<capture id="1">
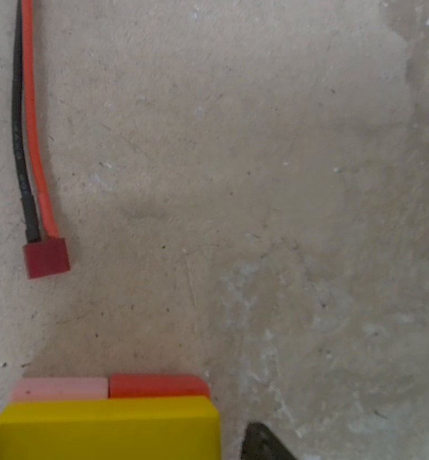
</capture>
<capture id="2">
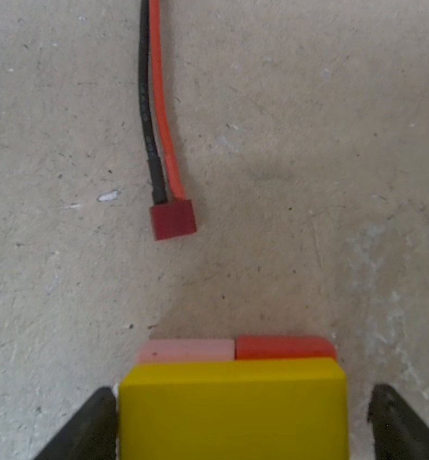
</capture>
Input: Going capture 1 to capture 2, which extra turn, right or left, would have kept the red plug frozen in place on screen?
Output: right
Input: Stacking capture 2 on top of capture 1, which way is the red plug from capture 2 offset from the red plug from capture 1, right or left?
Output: right
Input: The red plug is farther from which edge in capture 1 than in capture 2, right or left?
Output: right
